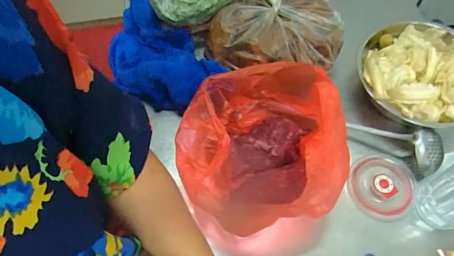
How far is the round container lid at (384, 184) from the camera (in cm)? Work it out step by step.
Edge pixels: (346, 188), (414, 188)
True size ≈ 10.5 cm
Size in pixels = 414 − 346 = 68 px
Focal length ≈ 350 px
Depth = focal length × true size ÷ size in pixels = 350 × 10.5 ÷ 68 = 54.0 cm
